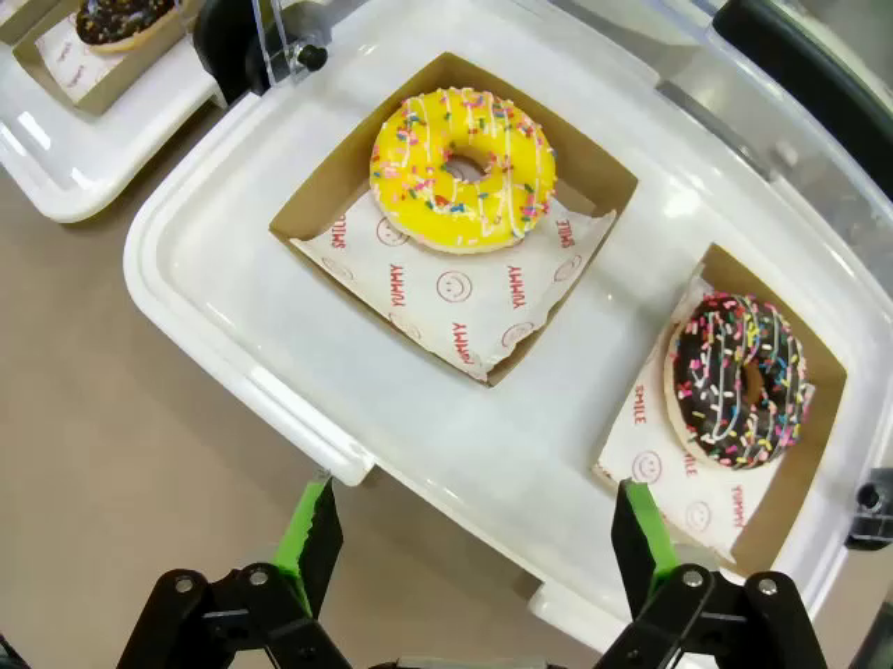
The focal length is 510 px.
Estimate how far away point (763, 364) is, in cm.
23.0
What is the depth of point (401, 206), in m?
0.230
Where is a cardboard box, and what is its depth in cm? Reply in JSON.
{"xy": [596, 187], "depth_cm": 25.6}
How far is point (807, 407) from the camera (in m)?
0.252
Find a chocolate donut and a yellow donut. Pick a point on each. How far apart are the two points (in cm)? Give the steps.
Chocolate donut: pixel (736, 386), depth ≈ 22.1 cm
Yellow donut: pixel (454, 215), depth ≈ 23.0 cm
Offset in the image plane ≈ 16.1 cm
Depth offset = 23.0 - 22.1 = 0.9 cm
Straight-line distance = sqrt(offset in the image plane^2 + depth offset^2) = sqrt(16.1^2 + 0.9^2) = 16.1 cm
